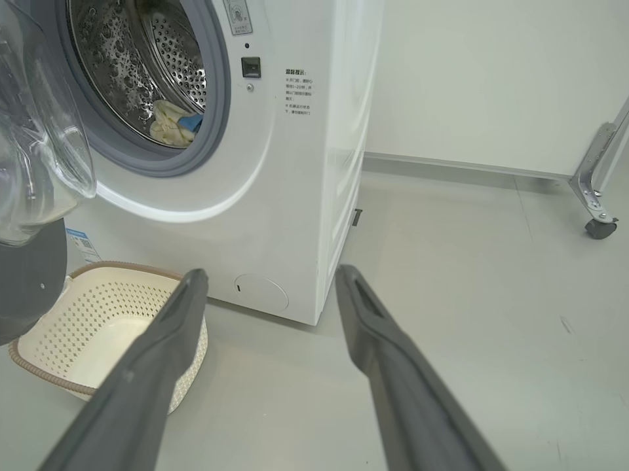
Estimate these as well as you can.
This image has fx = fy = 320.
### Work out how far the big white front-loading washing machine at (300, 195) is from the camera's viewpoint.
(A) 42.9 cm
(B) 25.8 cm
(A)

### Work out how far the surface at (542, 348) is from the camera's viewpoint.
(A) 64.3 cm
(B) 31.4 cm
(A)

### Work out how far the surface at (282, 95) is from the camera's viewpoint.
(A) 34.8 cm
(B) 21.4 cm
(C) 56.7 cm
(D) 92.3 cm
(A)

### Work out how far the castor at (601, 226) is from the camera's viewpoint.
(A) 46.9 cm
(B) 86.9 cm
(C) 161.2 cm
(B)

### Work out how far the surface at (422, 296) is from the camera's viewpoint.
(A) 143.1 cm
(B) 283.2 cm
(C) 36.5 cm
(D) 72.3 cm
(D)

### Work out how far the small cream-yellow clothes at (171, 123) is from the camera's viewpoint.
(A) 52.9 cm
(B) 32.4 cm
(A)

